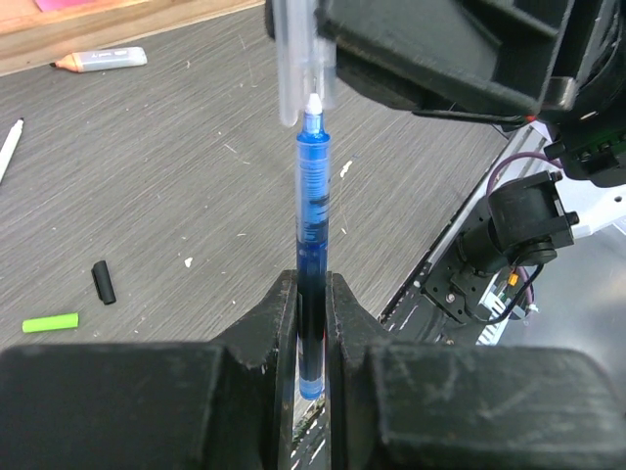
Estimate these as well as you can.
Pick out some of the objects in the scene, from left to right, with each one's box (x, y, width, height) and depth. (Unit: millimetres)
white marker: [0, 118, 23, 64], 386 mm
wooden tray: [0, 0, 263, 75], 403 mm
green marker cap: [22, 312, 56, 21], 334 mm
white glue pen: [51, 47, 96, 25], 441 mm
black pen cap: [92, 260, 24, 45], 358 mm

